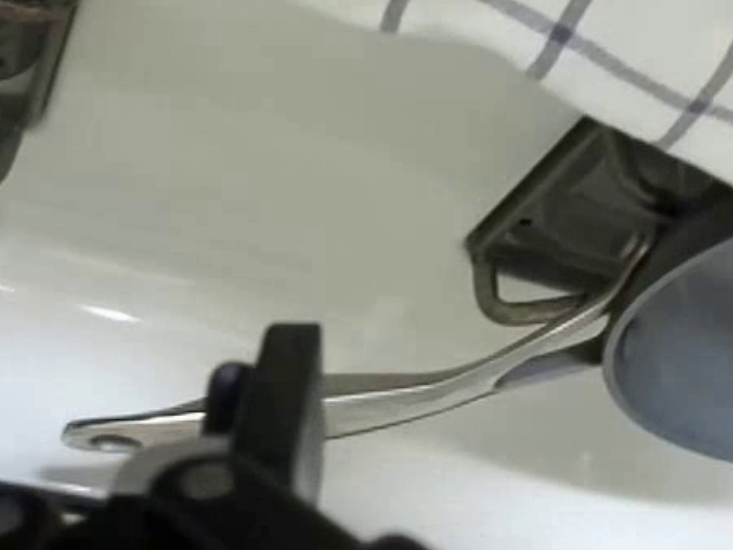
Please tell me whether the point at (345, 5) or the stovetop at (275, 160) is farther from the camera. -> stovetop at (275, 160)
Depth of the point at (338, 356) from the viewer? Measure in centimetres. -> 52.8
Is the point at (711, 442) less than 20 cm out from the lens? -> No.
